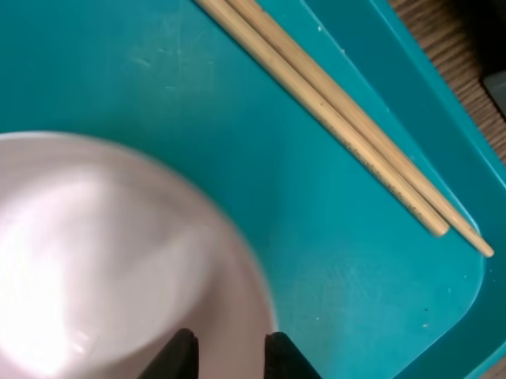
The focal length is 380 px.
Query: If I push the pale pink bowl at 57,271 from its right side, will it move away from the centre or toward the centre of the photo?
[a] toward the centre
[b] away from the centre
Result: [b]
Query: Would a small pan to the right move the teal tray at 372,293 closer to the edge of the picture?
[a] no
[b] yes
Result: [a]
